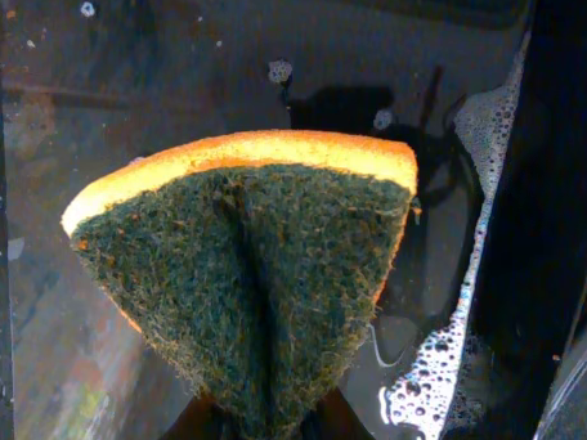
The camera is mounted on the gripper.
**Distance from camera to the surface at (x=464, y=257): does it exceed 30 cm? (yes/no)**
No

**Going by depth from the camera, is the surface at (x=520, y=282) the nearer one relative to the surface at (x=368, y=246)? (yes/no)**
No

**Distance of the surface at (x=497, y=61) from the lens? Use centimeters. Answer in a sentence.**
The distance from the camera to the surface at (x=497, y=61) comes out to 10.7 cm.

